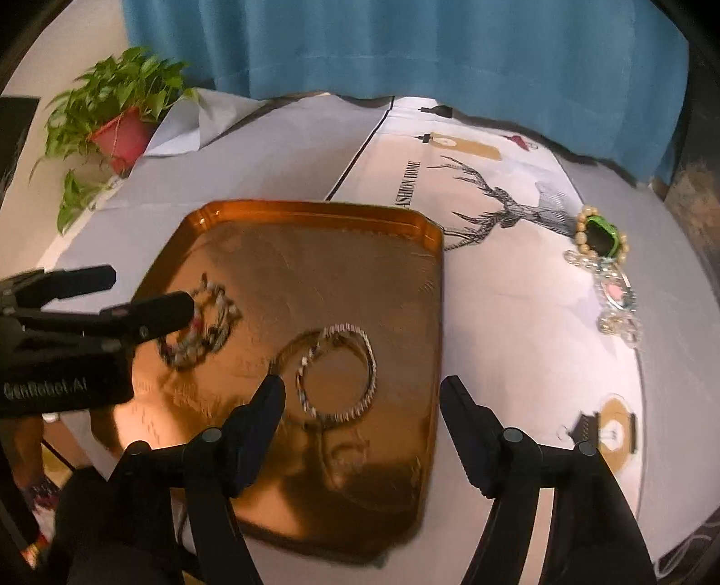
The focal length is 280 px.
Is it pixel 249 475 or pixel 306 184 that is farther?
pixel 306 184

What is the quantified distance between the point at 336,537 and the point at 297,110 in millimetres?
654

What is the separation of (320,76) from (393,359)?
589 millimetres

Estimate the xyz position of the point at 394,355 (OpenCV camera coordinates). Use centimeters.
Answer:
(2.2, 3.9, 17.1)

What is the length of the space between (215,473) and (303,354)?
0.389 ft

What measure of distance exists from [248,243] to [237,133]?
14.03 inches

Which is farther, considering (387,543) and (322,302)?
(322,302)

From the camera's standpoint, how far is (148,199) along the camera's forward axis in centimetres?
32.8

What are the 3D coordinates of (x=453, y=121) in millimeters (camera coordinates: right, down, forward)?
(172, -321, 430)

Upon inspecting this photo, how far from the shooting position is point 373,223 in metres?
0.240

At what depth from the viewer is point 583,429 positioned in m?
0.127

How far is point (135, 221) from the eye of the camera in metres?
0.294

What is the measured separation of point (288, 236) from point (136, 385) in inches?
7.27

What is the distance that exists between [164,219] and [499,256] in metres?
0.379

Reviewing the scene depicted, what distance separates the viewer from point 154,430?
5.45 inches

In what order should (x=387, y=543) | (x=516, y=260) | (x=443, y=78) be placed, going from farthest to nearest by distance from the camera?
1. (x=443, y=78)
2. (x=516, y=260)
3. (x=387, y=543)

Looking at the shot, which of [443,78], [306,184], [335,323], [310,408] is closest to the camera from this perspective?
[310,408]

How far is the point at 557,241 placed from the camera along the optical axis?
0.762 ft

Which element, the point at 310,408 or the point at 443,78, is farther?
the point at 443,78

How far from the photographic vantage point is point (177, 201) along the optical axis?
306mm

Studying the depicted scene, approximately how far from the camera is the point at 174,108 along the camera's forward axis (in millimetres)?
368

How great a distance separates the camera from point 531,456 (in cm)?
5.9

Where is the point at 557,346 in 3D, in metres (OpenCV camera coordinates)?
(0.146, 0.038, 0.166)
